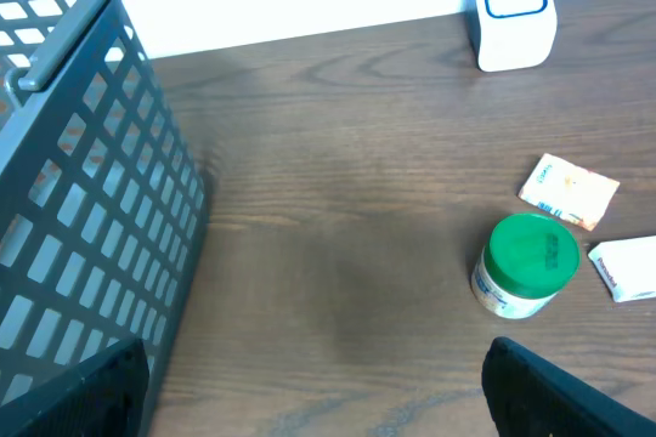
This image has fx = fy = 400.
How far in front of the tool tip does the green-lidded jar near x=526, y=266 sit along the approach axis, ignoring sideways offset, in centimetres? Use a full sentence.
In the pointing direction, the distance still to close between the jaws and the green-lidded jar near x=526, y=266 is 18.6 cm.
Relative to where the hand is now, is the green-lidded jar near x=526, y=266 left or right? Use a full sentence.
To center on the green-lidded jar near x=526, y=266, the arm must translate right.
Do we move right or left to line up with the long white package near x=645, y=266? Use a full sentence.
Measured against the claw, the long white package near x=645, y=266 lies right.
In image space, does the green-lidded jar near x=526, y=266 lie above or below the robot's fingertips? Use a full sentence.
The green-lidded jar near x=526, y=266 appears above the robot's fingertips in the photo.
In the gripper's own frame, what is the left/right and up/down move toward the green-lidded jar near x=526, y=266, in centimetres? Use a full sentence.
The in-plane displacement from the gripper axis to the green-lidded jar near x=526, y=266 amounts to 16.5 cm right and 9.4 cm down.
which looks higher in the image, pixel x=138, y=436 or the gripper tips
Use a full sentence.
In the image, the gripper tips appear higher than pixel x=138, y=436.
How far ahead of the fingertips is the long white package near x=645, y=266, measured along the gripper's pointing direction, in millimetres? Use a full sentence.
Ignoring sideways offset, the long white package near x=645, y=266 is ahead of the fingertips along the tool axis by 221 mm.
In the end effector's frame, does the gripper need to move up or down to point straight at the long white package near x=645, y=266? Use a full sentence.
In gripper coordinates, pointing straight at the long white package near x=645, y=266 requires the gripper to move down.
